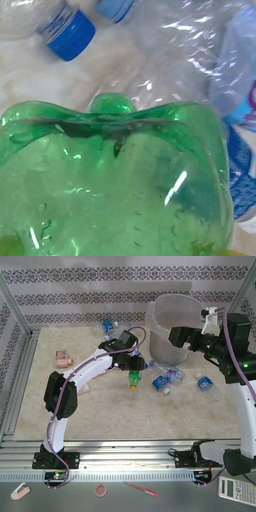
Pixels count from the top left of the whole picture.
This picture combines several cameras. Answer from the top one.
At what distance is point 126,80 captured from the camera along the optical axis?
0.776 feet

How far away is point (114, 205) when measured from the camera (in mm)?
68

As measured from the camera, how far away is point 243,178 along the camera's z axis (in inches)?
8.04

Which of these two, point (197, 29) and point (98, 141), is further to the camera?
point (197, 29)

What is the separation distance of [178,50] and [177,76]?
0.72 inches

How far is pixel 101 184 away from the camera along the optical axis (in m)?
0.069

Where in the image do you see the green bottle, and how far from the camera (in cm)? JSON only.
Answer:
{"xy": [107, 221], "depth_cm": 6.7}

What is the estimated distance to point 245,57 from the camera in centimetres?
22.5

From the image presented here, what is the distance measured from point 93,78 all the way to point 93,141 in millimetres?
160

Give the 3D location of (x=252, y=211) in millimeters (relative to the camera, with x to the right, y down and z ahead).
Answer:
(88, 59, 230)

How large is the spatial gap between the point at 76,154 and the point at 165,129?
0.021 metres

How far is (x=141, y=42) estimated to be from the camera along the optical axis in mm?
240

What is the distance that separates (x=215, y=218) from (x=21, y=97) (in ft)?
0.523

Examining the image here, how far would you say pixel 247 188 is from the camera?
207 millimetres

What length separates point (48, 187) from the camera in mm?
66

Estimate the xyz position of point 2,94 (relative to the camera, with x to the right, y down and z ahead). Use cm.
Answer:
(-7.9, -2.1, 19.7)

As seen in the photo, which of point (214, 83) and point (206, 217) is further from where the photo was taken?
point (214, 83)

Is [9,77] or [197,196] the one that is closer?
[197,196]

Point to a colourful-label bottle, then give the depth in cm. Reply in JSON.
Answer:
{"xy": [249, 58], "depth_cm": 22.6}
